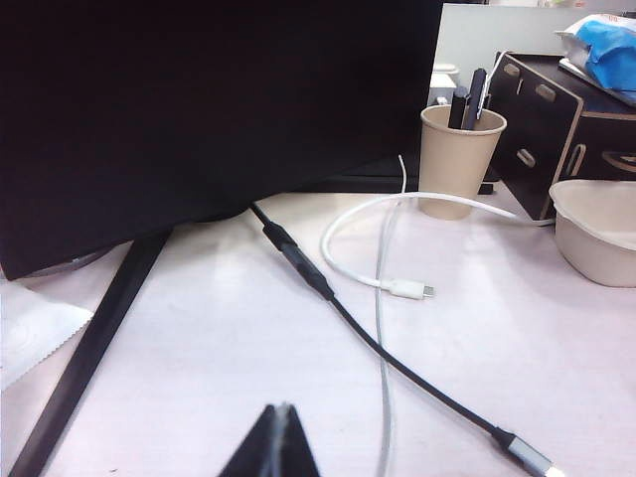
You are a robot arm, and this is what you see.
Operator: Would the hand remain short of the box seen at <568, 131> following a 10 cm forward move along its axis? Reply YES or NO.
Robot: YES.
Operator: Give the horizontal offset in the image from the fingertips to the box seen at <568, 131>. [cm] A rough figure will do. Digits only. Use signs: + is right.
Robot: 21
